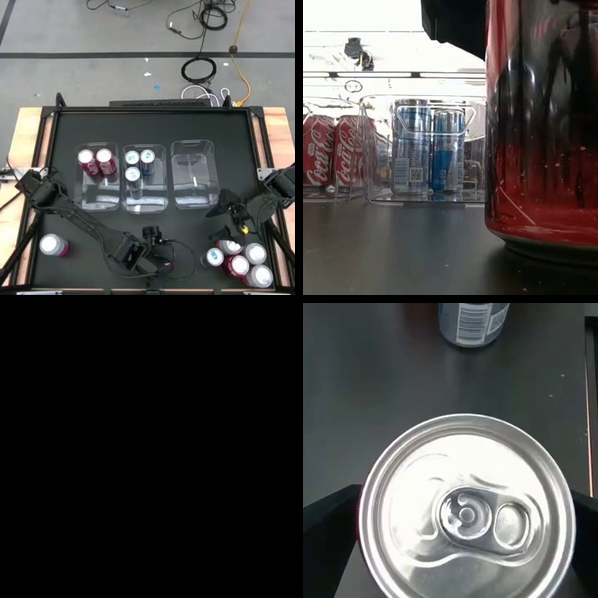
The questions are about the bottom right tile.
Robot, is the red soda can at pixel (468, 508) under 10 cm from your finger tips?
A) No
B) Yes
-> B)
